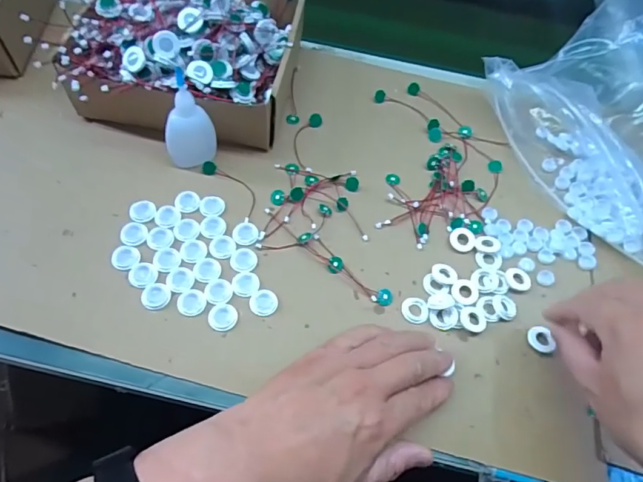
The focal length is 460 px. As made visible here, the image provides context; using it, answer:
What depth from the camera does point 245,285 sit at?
1.291 feet

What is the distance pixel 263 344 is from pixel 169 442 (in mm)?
109

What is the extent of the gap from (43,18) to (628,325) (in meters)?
0.64

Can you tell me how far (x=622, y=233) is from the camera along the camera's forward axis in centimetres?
43.9

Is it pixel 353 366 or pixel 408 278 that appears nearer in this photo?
pixel 353 366

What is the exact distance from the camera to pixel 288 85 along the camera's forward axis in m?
0.52

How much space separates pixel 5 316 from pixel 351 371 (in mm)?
274

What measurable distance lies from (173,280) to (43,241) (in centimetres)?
12.0

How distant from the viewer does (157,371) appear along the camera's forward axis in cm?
35.5

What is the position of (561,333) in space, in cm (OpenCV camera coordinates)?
(18.0, 7.0, 35.1)

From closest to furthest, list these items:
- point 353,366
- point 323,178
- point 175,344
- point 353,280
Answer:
point 353,366, point 175,344, point 353,280, point 323,178

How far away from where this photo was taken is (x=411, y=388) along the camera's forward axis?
32.7 centimetres

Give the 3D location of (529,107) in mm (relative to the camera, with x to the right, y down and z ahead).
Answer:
(232, -149, 520)

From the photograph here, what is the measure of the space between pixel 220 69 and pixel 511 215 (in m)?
0.32

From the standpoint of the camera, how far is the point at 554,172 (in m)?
0.49

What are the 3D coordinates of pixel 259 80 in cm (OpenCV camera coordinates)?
(-6.3, -16.1, 46.4)

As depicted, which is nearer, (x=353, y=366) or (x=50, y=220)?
(x=353, y=366)

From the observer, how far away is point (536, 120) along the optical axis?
0.52 metres

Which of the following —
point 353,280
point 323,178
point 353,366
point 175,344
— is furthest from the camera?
point 323,178

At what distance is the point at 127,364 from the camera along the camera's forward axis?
0.35 m

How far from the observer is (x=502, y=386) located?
373 millimetres

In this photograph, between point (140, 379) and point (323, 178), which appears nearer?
point (140, 379)

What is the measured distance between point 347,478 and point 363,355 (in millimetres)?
79
